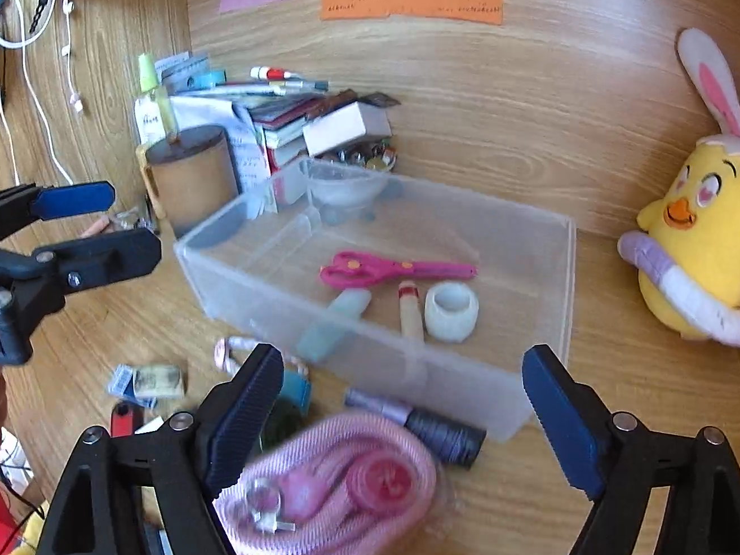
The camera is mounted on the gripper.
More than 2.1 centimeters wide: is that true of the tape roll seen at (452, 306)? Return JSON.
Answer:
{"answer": true}
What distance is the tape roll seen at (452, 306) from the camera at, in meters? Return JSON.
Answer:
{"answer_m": 0.254}
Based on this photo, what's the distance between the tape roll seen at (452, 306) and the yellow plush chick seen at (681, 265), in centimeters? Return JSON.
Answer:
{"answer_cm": 18.2}
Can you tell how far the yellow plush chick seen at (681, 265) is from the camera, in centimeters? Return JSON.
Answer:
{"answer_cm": 19.7}
